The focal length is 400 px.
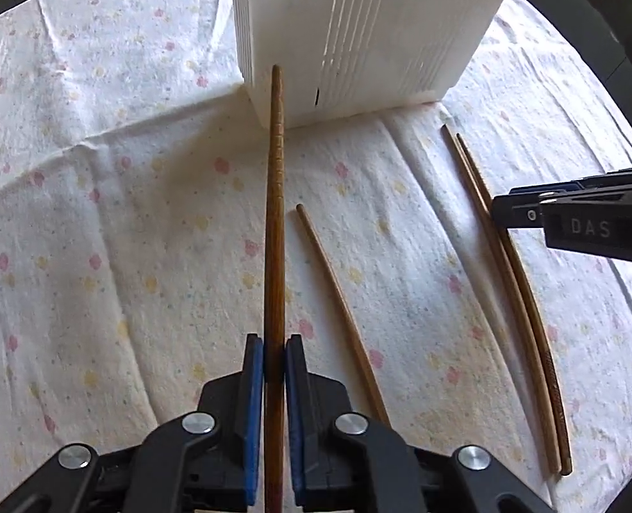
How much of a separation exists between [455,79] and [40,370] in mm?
301

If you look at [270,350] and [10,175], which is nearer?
[270,350]

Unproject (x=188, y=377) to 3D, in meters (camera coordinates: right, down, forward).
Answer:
(-0.060, 0.059, 0.177)

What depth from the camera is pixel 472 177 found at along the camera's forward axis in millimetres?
232

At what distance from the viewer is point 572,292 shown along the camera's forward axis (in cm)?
22.1

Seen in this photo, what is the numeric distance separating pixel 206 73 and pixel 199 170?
0.08 metres

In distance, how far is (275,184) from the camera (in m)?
0.14

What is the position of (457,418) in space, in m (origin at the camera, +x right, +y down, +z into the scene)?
(0.076, 0.085, 0.187)

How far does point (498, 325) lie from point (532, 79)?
222 millimetres

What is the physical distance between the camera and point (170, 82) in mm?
228

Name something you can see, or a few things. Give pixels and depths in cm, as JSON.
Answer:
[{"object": "dark wooden chopstick", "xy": [275, 229], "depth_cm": 13.6}, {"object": "single chopstick", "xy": [339, 305], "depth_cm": 19.8}, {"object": "white slotted utensil holder", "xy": [357, 4], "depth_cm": 14.5}, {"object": "white flowered cloth", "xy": [70, 229], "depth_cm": 19.0}]

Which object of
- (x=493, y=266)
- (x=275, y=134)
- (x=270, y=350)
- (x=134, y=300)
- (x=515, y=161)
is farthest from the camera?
(x=515, y=161)

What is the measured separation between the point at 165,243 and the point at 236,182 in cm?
5.1

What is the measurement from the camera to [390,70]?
19.9cm

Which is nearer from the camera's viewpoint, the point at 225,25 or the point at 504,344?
the point at 504,344

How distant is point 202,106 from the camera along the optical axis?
8.89 inches

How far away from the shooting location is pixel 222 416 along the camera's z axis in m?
0.09

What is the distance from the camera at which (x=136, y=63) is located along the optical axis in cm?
23.3
